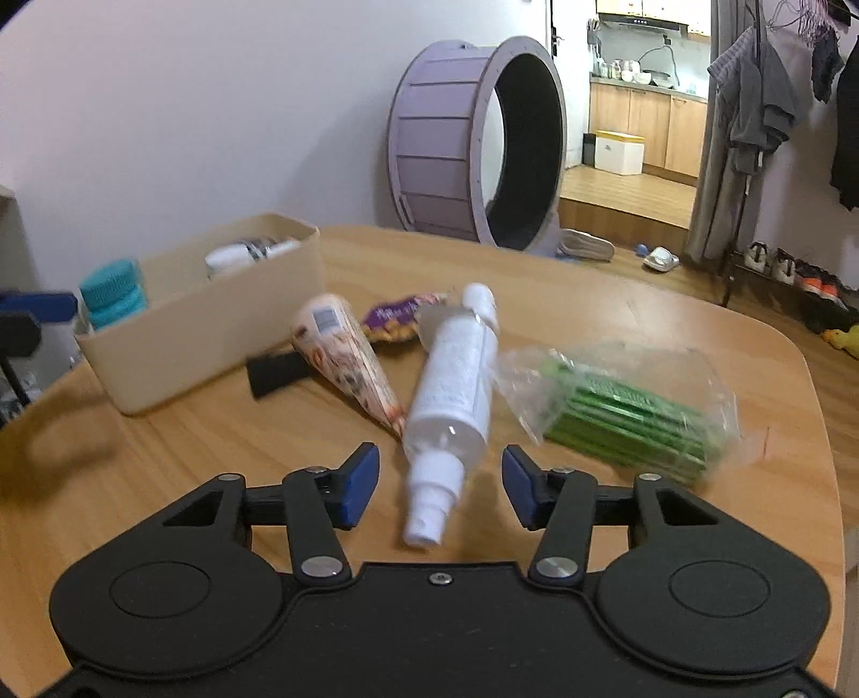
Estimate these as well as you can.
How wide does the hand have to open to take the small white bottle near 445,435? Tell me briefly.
Probably around 3.6 cm.
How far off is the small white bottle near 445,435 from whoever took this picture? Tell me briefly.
Around 16.8 cm.
